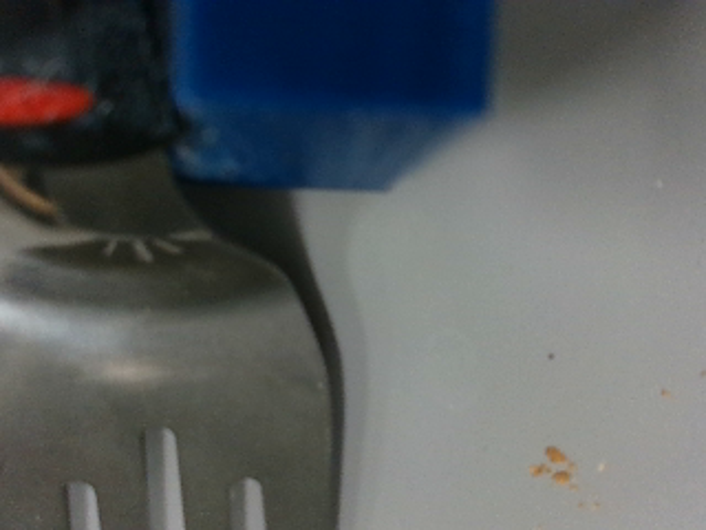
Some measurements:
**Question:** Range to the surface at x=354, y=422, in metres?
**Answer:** I'd say 0.091 m.

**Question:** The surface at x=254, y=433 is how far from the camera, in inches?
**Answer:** Estimated at 3.5 in.

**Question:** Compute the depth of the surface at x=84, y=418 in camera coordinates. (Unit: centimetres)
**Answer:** Estimated at 8.7 cm.

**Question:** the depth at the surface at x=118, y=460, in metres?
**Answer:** 0.089 m.

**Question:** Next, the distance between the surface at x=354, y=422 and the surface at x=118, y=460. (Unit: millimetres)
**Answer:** approx 31 mm

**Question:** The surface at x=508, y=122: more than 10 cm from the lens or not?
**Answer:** No

